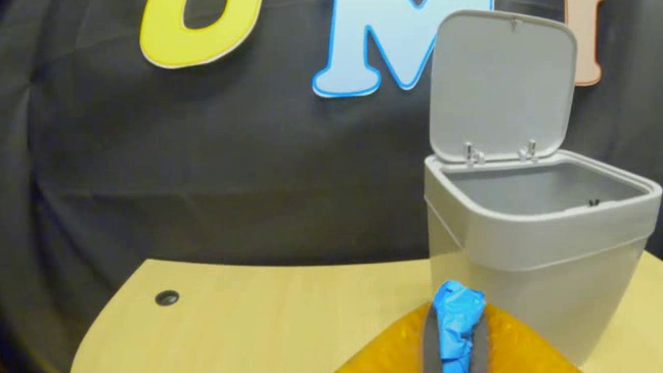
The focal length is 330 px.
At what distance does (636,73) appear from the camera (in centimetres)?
52.2

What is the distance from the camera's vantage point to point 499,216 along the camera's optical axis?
222mm

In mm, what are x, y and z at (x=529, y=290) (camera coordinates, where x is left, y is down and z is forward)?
(-158, 105, 227)

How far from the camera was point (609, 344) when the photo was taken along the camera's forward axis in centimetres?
30.9

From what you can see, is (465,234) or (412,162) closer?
(465,234)

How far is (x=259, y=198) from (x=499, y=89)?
541 mm

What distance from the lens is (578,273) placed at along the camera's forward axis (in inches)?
8.70

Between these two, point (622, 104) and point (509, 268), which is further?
point (622, 104)

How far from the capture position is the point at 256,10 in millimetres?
580

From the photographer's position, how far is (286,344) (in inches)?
18.97

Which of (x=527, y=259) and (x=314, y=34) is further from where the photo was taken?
(x=314, y=34)

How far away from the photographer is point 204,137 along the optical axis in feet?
2.204

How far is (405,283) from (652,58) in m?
0.940

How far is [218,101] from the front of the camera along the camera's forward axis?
2.119 ft

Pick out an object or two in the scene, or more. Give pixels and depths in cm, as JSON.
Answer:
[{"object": "bin", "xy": [540, 250], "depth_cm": 21.1}]

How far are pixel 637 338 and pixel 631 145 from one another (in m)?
0.623

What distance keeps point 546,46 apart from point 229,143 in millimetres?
617

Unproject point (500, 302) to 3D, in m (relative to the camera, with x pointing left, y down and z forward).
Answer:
(-0.137, 0.119, 0.239)
